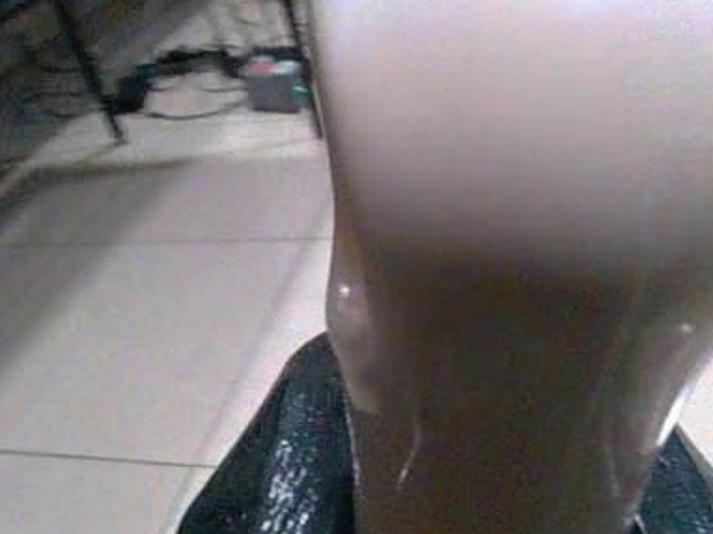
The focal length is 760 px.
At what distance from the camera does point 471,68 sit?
0.178 ft

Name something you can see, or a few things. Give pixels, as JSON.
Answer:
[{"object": "broom handle", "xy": [562, 195]}]

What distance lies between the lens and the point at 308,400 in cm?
6.5

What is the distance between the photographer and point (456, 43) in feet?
0.181

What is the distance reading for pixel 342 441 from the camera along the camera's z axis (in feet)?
0.202
